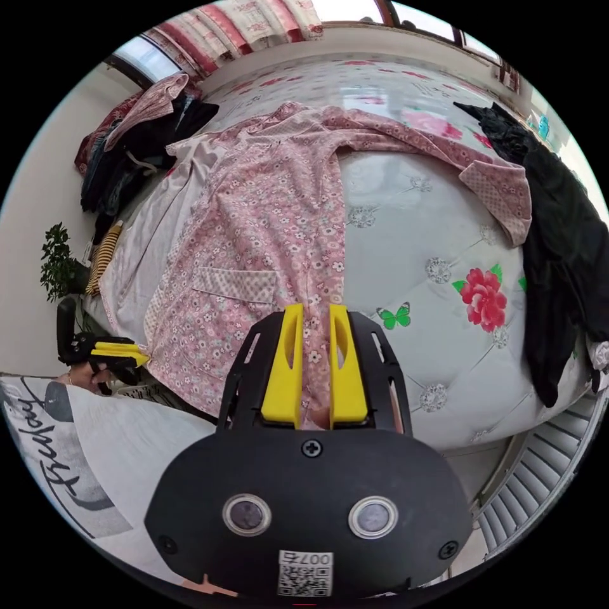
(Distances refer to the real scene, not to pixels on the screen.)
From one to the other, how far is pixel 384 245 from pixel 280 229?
0.115 meters

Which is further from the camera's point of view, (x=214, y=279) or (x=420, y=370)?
(x=214, y=279)

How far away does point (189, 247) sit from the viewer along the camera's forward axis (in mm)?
237

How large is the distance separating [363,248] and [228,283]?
0.158 meters

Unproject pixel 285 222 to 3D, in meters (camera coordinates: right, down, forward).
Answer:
(-0.021, -0.099, 0.190)

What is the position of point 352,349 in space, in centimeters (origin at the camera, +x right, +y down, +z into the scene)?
(2.4, 1.9, 8.2)

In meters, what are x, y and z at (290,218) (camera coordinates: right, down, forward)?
(-0.015, -0.105, 0.190)

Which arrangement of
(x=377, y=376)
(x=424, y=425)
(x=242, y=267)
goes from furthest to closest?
(x=242, y=267)
(x=424, y=425)
(x=377, y=376)

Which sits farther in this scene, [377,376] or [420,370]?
[420,370]

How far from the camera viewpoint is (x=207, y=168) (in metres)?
0.276

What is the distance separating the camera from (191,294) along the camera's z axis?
0.219 m

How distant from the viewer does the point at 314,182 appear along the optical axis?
189 mm

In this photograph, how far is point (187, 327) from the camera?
0.687ft

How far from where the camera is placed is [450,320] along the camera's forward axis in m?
0.139

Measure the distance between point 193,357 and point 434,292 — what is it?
0.287m

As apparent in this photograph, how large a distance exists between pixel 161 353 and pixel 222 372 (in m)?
0.130

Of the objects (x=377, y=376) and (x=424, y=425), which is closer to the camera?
(x=377, y=376)

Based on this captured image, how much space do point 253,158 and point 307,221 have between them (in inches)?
7.52

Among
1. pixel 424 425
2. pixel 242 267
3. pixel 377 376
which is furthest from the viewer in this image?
pixel 242 267

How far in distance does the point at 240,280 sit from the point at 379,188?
0.205 meters

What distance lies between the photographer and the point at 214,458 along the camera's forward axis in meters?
0.039

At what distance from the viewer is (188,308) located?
0.216 meters

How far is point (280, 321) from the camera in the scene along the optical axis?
10.0cm
